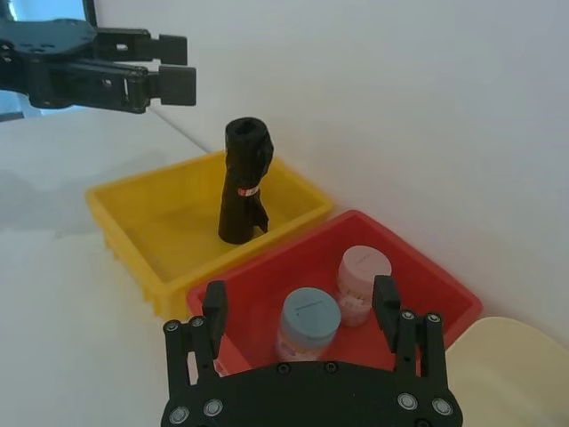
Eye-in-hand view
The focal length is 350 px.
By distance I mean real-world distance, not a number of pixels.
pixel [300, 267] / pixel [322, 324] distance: 11.8 cm
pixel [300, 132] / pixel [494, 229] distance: 25.8 cm
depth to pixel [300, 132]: 46.9 cm
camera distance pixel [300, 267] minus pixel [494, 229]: 5.8 cm
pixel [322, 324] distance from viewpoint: 28.5 cm
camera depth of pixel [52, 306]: 35.4 cm
